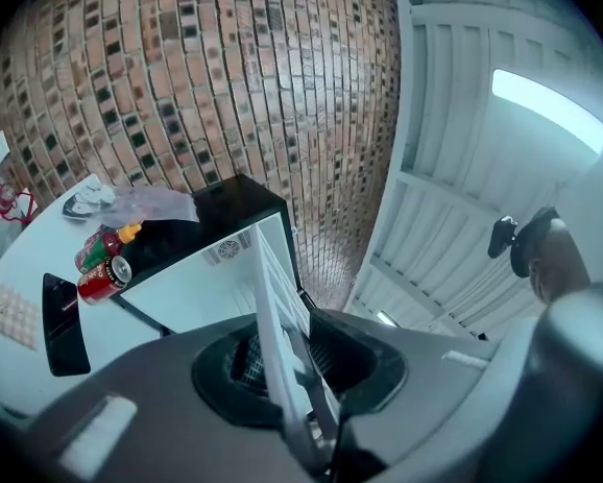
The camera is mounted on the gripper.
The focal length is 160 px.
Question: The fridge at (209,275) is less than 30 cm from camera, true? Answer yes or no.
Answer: No

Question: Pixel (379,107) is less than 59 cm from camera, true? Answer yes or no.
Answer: No

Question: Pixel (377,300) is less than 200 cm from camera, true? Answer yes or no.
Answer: No

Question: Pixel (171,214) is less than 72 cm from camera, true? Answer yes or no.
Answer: Yes

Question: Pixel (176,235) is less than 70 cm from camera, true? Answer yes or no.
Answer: Yes

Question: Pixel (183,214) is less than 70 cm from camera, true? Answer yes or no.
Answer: Yes

